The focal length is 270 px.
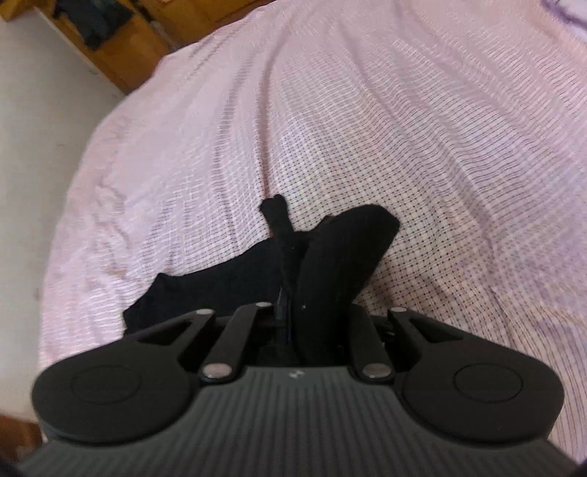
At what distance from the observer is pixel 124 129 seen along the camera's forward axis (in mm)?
782

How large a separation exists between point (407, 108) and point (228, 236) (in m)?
0.288

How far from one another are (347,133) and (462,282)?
0.229 m

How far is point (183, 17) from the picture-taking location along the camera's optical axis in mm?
1775

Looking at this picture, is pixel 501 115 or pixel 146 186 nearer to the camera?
pixel 501 115

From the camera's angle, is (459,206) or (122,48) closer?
(459,206)

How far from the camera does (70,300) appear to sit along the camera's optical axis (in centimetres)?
49.6

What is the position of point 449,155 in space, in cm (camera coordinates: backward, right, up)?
(-26.3, 16.8, 8.5)

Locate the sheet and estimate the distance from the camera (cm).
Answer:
(404, 128), 30.0 cm

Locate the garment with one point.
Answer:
[338, 257]

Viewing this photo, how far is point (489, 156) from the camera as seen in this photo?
240mm

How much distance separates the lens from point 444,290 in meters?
0.214

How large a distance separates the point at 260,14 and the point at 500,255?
100.7 cm

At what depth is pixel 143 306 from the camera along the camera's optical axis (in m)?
0.357

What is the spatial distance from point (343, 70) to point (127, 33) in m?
3.126

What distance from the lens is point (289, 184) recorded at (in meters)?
0.340

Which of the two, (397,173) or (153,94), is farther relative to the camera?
(153,94)

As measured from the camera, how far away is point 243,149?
16.14 inches

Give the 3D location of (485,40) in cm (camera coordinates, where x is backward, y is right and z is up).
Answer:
(-29.3, 31.5, 32.3)
